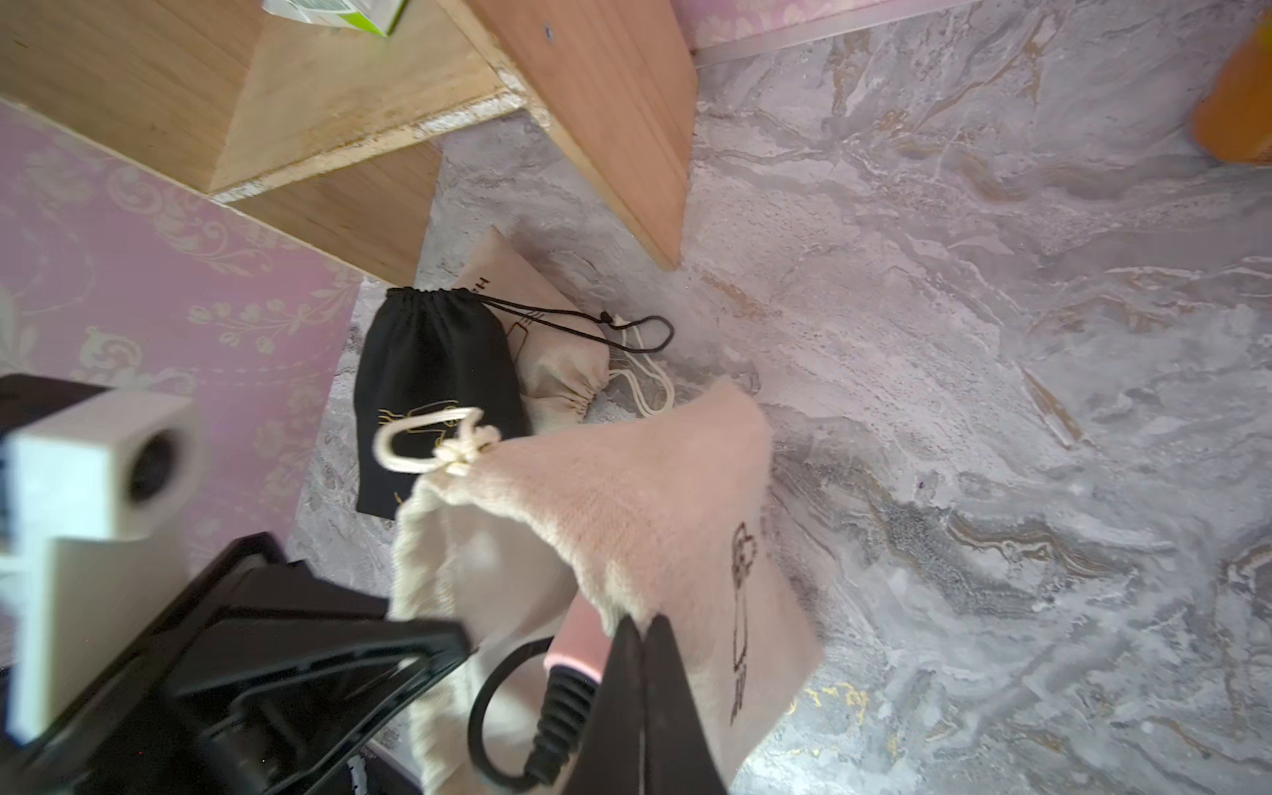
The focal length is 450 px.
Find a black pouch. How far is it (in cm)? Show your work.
Location: (434, 362)
Edge pixels: (354, 403), (520, 399)
Size in the image = √((520 - 354)² + (403 - 399)²) = 166 px
Real size ≈ 14.0 cm
Depth = focal length · real size / size in the image = 450 · 14.0 / 166 = 38.0 cm
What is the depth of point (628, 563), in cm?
9.1
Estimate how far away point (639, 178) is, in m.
0.351
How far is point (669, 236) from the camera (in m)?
0.407
